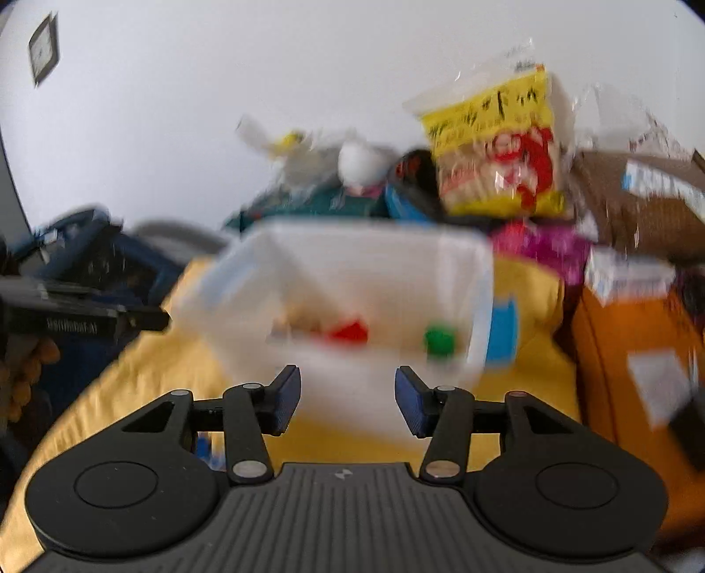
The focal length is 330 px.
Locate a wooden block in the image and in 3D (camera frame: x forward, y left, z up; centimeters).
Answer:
(291, 320), at (44.4, 7.9, -3.4)

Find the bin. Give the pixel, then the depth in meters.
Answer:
(353,388), 0.245 meters

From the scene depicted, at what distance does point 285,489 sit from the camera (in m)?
0.050

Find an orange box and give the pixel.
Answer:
(639, 375)

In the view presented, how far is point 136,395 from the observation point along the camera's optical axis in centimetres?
35.7

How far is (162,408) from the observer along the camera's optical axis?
0.076 m

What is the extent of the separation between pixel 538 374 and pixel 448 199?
12.26 inches

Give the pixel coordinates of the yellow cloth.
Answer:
[132,388]

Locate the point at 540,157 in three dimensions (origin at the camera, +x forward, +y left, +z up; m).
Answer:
(0.375, -0.268, 0.193)

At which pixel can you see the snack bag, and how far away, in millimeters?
[494, 146], 420 millimeters

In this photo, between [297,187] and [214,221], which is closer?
[297,187]

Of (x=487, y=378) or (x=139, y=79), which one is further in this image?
(x=139, y=79)

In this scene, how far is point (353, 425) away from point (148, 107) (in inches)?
38.01

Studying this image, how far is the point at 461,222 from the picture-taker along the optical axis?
473 mm

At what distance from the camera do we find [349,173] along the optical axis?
22.44 inches

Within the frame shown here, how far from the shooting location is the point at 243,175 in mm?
777

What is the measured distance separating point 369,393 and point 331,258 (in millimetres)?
189

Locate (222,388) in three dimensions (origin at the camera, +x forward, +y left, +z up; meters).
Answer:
(0.360, 0.150, -0.111)

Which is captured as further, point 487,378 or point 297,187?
point 297,187

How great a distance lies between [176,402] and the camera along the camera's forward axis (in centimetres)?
7.7

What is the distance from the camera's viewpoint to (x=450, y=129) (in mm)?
491

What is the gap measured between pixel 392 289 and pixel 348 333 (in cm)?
7.4
